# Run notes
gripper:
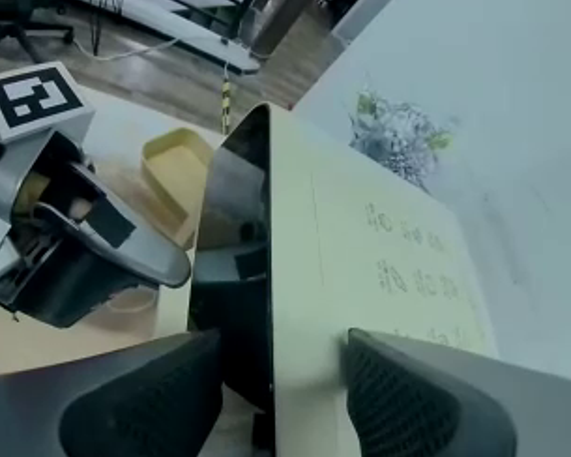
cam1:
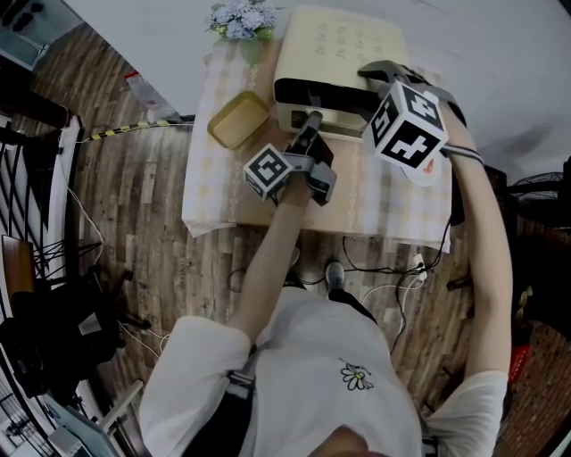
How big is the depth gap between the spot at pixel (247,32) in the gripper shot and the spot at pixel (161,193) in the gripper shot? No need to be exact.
~156 cm.

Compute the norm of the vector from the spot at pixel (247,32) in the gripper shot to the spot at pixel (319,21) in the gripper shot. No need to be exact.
~248 cm.

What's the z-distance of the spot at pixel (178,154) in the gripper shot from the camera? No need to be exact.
~42 cm.

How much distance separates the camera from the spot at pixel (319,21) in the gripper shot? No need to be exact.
~362 cm.

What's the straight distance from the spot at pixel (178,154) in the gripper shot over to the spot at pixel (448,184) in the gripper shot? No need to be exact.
~45 cm.

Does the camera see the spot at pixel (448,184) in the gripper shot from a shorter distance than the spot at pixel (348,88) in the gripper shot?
Yes.

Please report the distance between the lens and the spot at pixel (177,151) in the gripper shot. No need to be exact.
~42 cm.

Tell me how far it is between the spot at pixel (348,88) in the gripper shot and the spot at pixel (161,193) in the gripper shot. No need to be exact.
~60 cm.

